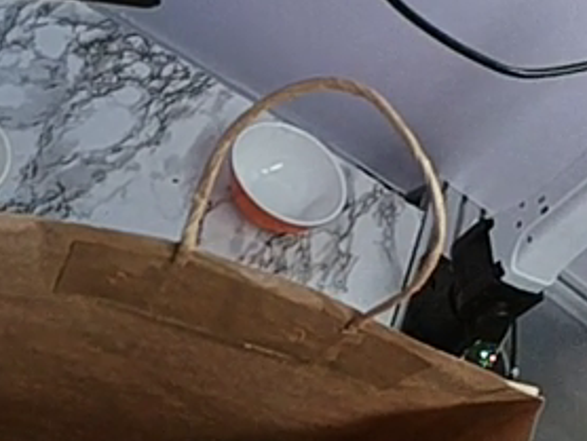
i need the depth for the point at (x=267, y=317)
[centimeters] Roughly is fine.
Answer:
28 cm.
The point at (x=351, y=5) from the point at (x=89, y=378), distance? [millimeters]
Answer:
536 mm.
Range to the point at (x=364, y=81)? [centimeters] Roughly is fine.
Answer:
79 cm.
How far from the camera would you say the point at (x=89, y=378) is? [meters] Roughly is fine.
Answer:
0.32 m.
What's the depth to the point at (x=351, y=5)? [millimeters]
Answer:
736 mm.
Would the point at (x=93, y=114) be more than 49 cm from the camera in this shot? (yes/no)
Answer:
Yes.
